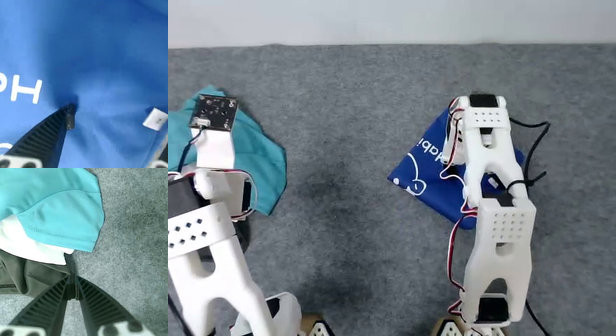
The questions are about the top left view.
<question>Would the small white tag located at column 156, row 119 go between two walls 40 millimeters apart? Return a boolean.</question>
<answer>true</answer>
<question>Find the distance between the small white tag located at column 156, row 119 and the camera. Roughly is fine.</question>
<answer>The small white tag located at column 156, row 119 has a depth from the camera of 14 centimeters.</answer>
